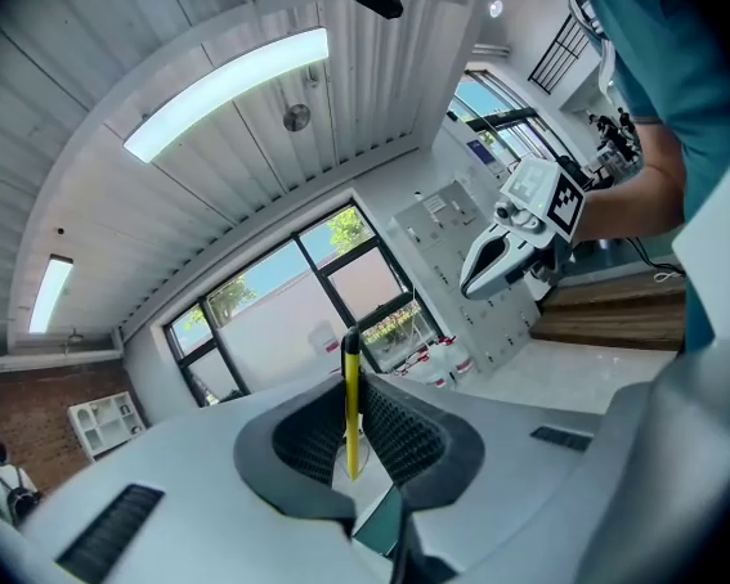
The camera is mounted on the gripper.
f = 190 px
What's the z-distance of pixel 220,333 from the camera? Depth: 348.9 cm.
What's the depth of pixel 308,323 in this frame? Approximately 361.8 cm.
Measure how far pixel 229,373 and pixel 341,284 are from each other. They're about 311.5 cm apart.
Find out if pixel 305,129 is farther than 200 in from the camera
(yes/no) no
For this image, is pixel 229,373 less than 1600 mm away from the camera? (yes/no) no
